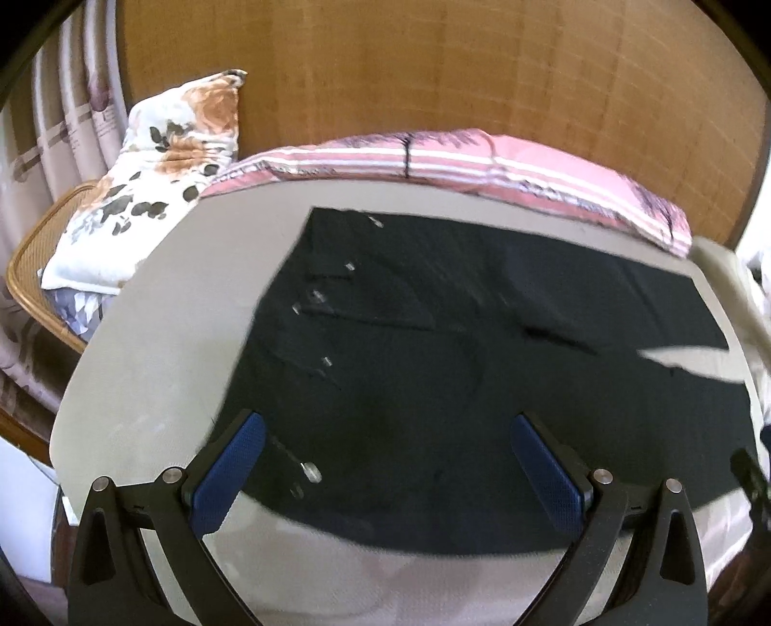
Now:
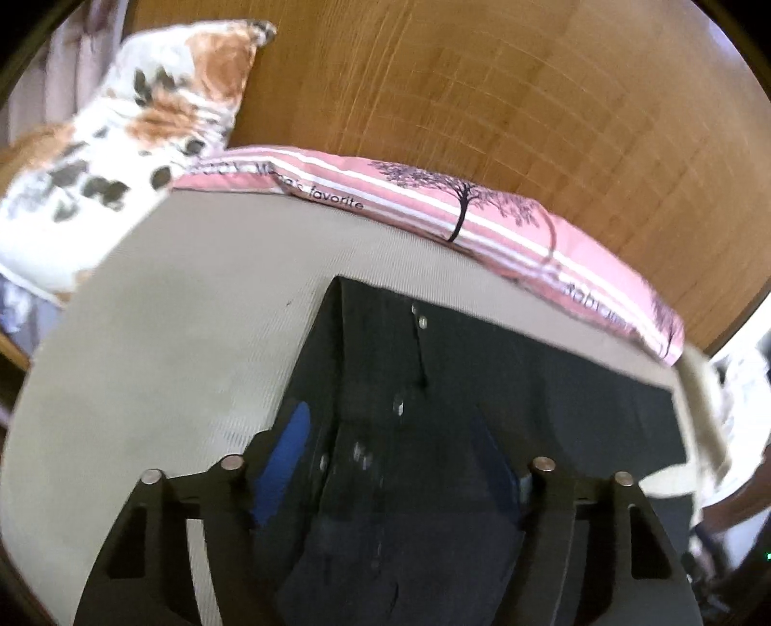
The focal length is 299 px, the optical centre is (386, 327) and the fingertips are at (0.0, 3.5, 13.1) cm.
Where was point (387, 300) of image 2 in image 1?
[349, 215]
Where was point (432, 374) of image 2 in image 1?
[391, 257]
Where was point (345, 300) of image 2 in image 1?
[316, 220]
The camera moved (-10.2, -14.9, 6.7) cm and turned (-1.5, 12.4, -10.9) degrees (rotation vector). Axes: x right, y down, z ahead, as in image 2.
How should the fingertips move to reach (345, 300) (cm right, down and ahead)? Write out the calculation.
Match in image 1: (316, 220)
Lens distortion: too large to triangulate
Depth ~ 28.0 cm
Right of the camera = (x - centre x) * depth / focal length = (345 - 386) * 28.0 / 299 = -3.8 cm
Down from the camera = (y - centre y) * depth / focal length = (300 - 327) * 28.0 / 299 = -2.5 cm
From the fingertips = (right, down, depth) - fingertips = (-3.8, -2.5, 28.0) - (0.0, 3.5, 13.1) = (-3.8, -6.0, 14.9) cm
Between the fingers? no
